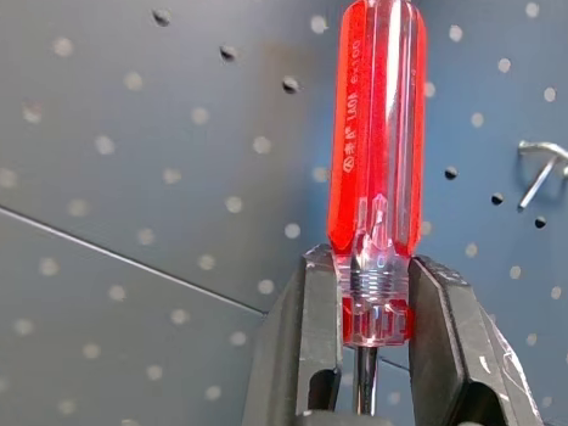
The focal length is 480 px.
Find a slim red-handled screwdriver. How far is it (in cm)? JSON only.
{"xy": [374, 222], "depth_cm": 11.4}
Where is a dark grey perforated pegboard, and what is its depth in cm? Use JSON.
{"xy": [128, 118], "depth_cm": 17.2}
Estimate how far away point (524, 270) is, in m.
0.209
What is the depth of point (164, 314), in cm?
18.0
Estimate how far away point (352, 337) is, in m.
0.112
